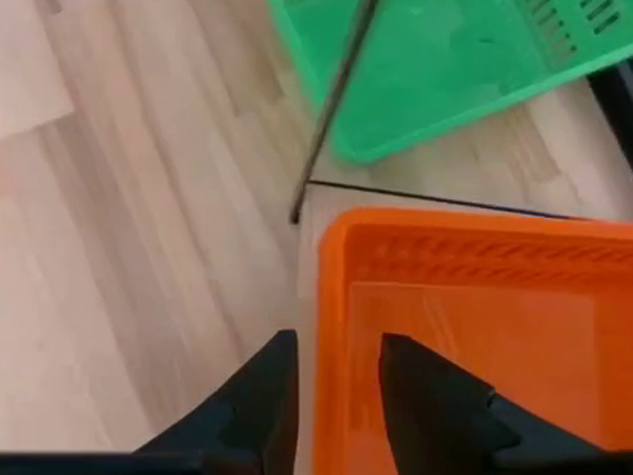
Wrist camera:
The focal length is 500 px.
**Question:** Would the left arm have the shorter reach to the orange basket @ (617, 320), if arms stood at the photo's left and right edges?
**Answer:** no

**Question:** To drag the orange basket @ (617, 320) away from the centre of the photo, which way should it be pulled, right or left?
**Answer:** right

